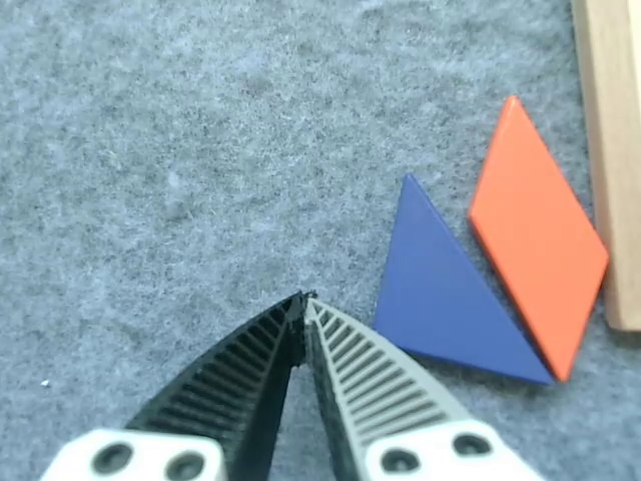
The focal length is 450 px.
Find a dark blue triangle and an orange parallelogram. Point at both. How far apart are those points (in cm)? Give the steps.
Dark blue triangle: pixel (437, 308), depth: about 11.7 cm
Orange parallelogram: pixel (546, 251), depth: about 11.4 cm
Difference in the image plane: about 3.0 cm
Depth difference = 11.7 - 11.4 = 0.3 cm
Total distance = sqrt(difference in the image plane^2 + depth difference^2) = sqrt(3.0^2 + 0.3^2) = 3.0 cm
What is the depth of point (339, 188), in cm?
13.2
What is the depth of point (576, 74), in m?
0.124
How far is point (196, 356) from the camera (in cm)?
13.6
